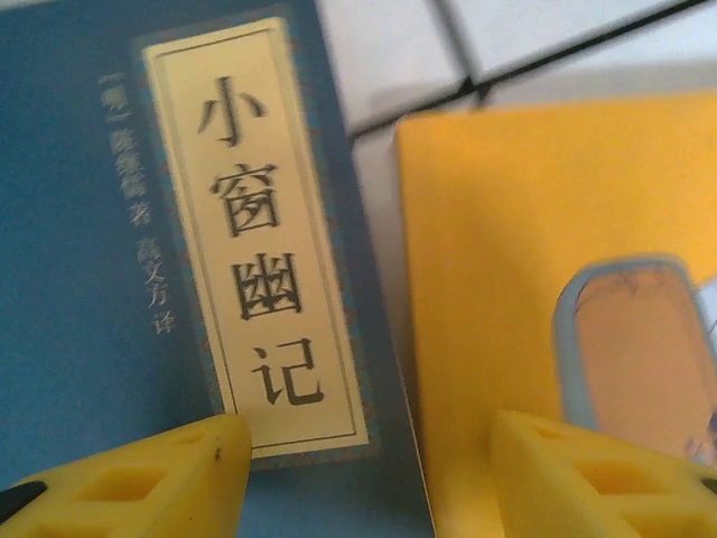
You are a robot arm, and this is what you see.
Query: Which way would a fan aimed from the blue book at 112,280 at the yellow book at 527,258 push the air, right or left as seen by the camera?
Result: right
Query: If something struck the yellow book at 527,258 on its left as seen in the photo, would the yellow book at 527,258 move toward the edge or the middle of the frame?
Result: the edge
